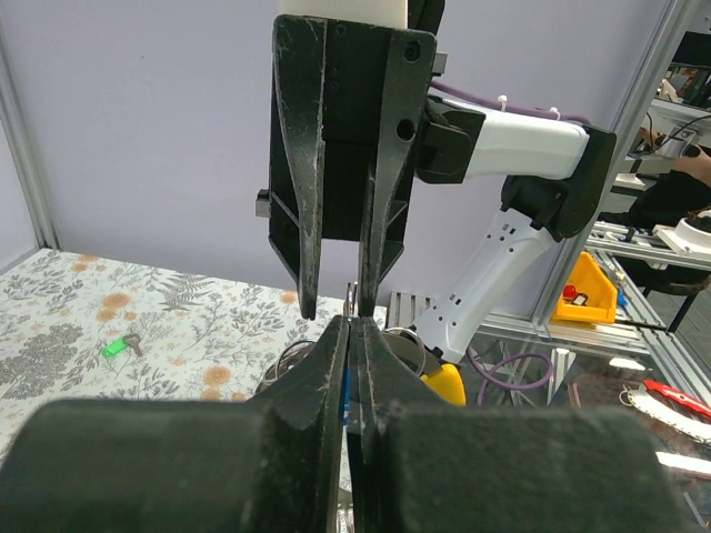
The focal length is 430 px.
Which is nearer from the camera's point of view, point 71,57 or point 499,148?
point 499,148

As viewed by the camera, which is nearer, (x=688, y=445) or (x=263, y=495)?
(x=263, y=495)

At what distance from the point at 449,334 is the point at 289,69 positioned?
15.98 inches

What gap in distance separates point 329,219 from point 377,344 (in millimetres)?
118

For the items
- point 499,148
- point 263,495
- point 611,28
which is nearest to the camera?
point 263,495

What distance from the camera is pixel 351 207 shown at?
0.704ft

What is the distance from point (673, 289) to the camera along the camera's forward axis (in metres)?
1.425

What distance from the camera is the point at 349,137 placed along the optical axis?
192mm

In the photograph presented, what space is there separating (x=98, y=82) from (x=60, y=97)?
0.271ft

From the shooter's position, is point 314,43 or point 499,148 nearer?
point 314,43

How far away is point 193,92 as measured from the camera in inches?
28.62

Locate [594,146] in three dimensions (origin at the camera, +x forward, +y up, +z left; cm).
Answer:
(44.0, 13.0, -24.4)

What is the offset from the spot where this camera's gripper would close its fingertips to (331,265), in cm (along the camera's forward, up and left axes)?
(72.9, 3.2, 5.0)

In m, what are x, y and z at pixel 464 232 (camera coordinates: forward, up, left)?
(0.814, 0.075, -0.201)

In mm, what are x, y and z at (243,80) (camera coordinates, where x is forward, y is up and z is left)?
(709, 317, 189)

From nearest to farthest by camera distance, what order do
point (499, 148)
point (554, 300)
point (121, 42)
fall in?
1. point (499, 148)
2. point (121, 42)
3. point (554, 300)

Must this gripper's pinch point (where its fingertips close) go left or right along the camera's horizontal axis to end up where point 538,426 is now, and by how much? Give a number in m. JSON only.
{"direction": "right", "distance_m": 0.017}

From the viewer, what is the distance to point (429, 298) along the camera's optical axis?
35.23 inches

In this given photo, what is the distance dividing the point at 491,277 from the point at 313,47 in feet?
1.300

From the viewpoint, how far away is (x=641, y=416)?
2.255ft

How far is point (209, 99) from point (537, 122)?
0.558 metres

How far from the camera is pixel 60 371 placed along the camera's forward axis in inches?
24.10

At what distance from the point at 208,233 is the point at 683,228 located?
1283mm

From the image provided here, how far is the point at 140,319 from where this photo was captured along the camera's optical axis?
2.381 feet

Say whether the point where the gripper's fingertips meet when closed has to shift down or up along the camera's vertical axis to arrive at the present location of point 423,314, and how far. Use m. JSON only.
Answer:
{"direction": "down", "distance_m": 0.036}

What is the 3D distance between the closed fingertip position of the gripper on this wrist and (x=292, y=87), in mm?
101

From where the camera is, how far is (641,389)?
74.4 centimetres
